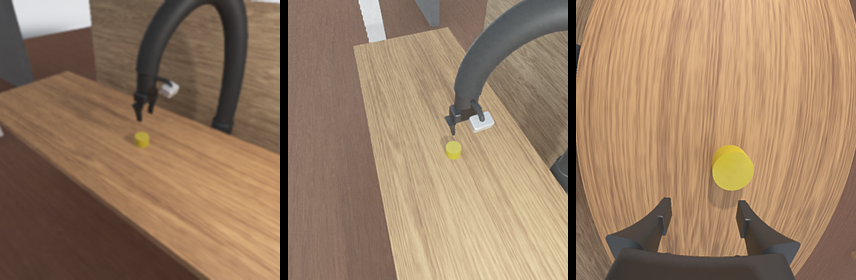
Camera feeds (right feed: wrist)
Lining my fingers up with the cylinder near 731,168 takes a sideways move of 1.3 in to the right.
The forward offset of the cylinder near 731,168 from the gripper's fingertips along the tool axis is 2.3 in.
